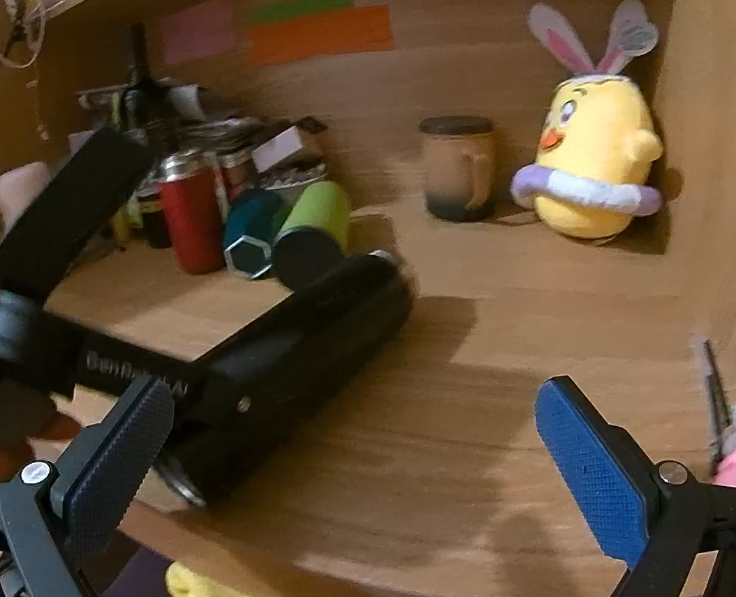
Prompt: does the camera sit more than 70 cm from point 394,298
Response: no

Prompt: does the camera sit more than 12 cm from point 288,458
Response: yes

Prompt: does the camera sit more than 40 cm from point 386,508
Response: no

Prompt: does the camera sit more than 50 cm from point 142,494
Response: no

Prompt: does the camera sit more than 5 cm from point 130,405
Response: yes

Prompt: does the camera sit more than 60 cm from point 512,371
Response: no

